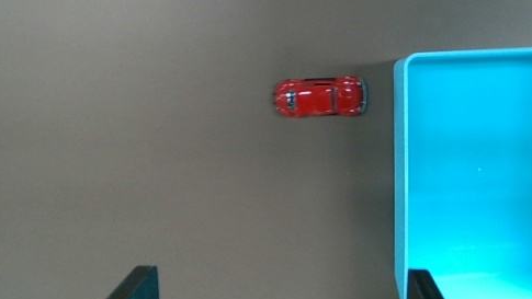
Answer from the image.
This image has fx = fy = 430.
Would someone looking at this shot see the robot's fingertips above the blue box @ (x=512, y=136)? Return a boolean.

False

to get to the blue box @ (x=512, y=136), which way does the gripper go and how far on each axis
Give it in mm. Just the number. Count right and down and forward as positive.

(+259, -3, +357)

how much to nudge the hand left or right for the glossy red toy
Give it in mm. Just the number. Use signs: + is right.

+41

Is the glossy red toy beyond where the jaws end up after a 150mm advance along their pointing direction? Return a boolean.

True

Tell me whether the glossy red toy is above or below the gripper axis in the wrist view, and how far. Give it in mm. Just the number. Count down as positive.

-54

